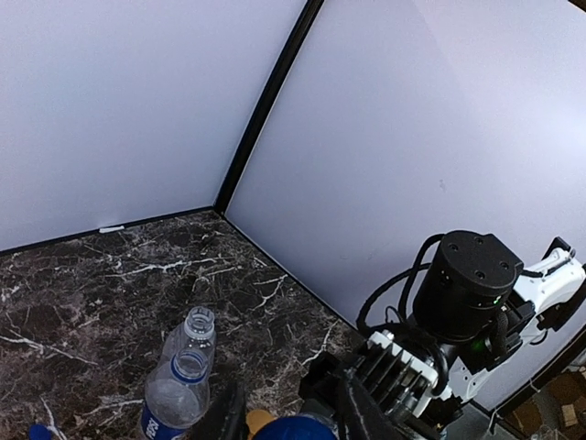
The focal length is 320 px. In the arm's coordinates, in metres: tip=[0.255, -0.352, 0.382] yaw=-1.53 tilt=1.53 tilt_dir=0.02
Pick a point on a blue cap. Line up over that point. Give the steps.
Blue cap: at (287, 428)
Where the gripper would land: below the picture
Gap right in the picture ≈ -0.001 m
Gap up in the picture ≈ -0.014 m (measured parallel to the ground, though from here the point appears above the landing spot)
Picture right, in the arm's axes = (cos(yaw), sin(yaw)) = (cos(-1.53), sin(-1.53)) = (0.041, -0.999)
Picture up, in the arm's axes = (-sin(yaw), cos(yaw)) = (0.999, 0.041)
Move = gap right × picture right + gap up × picture up = -0.001 × (0.041, -0.999) + (-0.014) × (0.999, 0.041) = (-0.014, 0.000) m
Target = tip + move = (0.255, -0.352) + (-0.014, 0.000) = (0.241, -0.352) m
Length of the move = √((-0.014)² + 0.000²) = 0.014 m
Lined up to begin with (within 0.02 m)? 0.014 < 0.02, so yes
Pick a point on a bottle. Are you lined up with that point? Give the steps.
Bottle: at (196, 332)
Where the gripper would land: below the picture
Gap right in the picture ≈ -0.025 m
Gap up in the picture ≈ 0.159 m
Picture right, in the arm's axes = (cos(yaw), sin(yaw)) = (cos(-1.53), sin(-1.53)) = (0.041, -0.999)
Picture up, in the arm's axes = (-sin(yaw), cos(yaw)) = (0.999, 0.041)
Move = gap right × picture right + gap up × picture up = -0.025 × (0.041, -0.999) + 0.159 × (0.999, 0.041) = (0.158, 0.031) m
Target = tip + move = (0.255, -0.352) + (0.158, 0.031) = (0.413, -0.321) m
Length of the move = √(0.158² + 0.031²) = 0.161 m
Lined up (within 0.02 m)? 0.161 ≥ 0.02, so no
